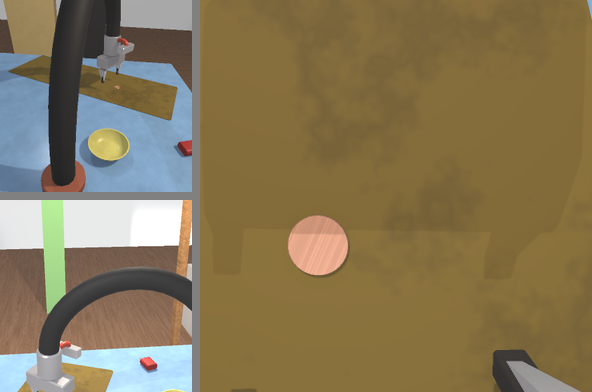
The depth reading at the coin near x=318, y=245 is 15.7cm.
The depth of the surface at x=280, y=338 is 16.2cm.
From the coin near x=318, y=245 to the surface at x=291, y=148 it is 3.5cm.
